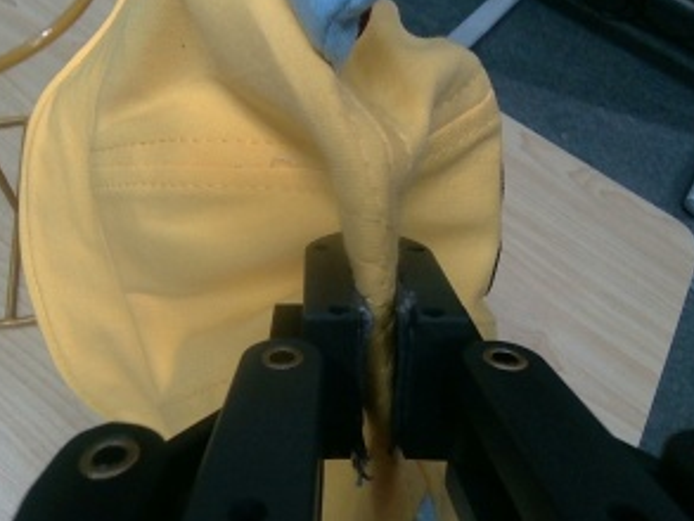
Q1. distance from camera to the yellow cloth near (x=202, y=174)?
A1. 0.129 meters

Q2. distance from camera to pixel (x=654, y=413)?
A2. 1.070 meters

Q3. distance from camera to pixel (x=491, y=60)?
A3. 1.426 meters

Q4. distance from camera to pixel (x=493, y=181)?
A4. 0.147 meters

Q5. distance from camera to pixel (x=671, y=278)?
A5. 0.412 meters

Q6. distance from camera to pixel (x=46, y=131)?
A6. 0.178 meters

